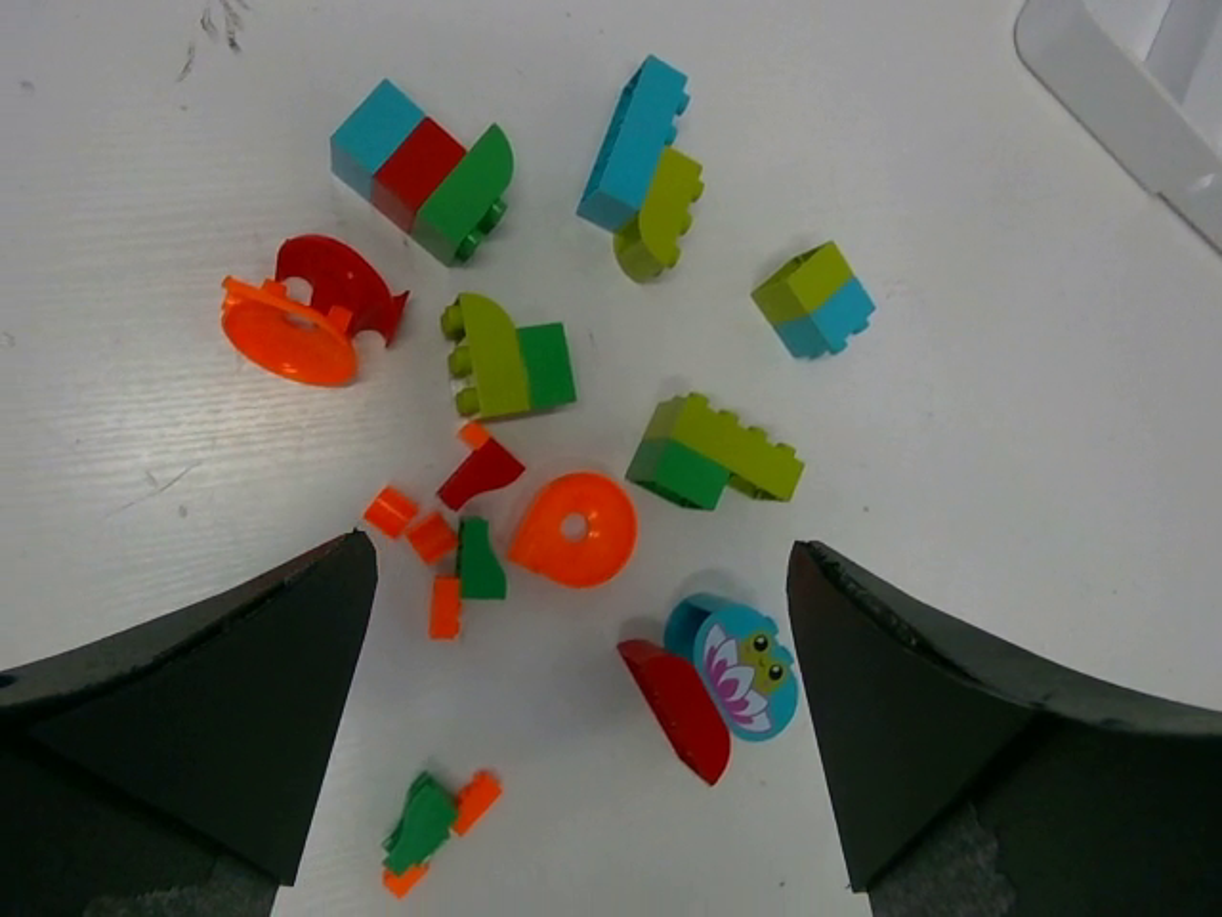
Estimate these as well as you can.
**The block near <655, 100> — depth?
(1) 193 mm (2) 306 mm (3) 484 mm**
2

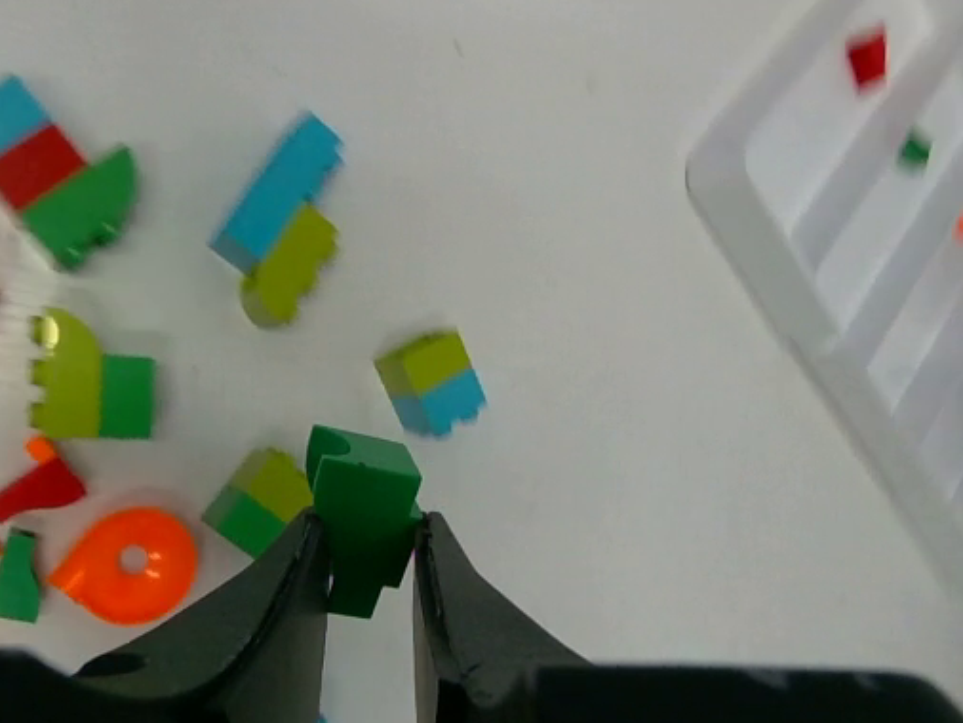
**The small green brick near <431, 358> — depth?
(1) 2343 mm (2) 638 mm (3) 1223 mm (4) 333 mm**
4

